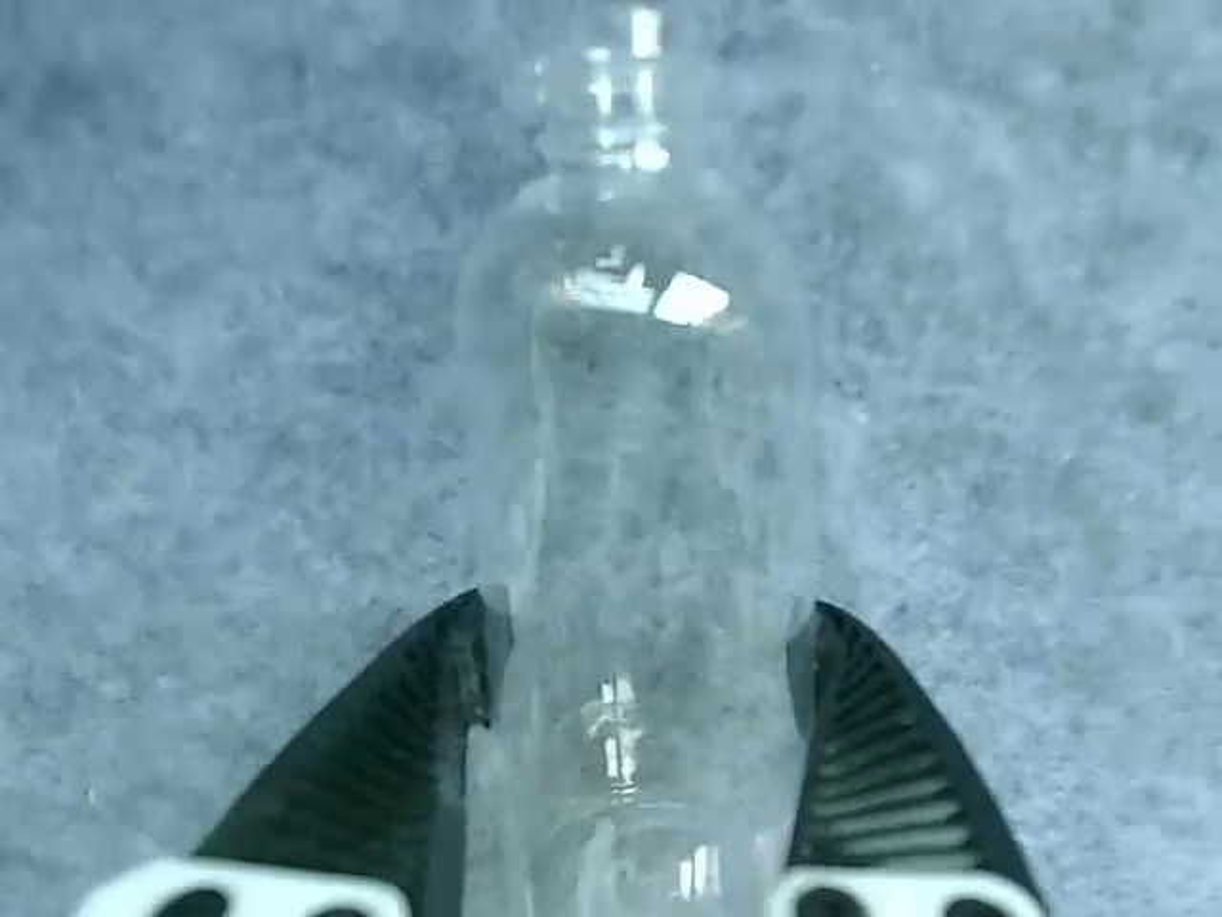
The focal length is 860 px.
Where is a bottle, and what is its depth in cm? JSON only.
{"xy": [638, 344], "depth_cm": 11.6}
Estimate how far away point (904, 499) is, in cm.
12.8
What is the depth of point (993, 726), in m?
0.142
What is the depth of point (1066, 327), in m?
0.120
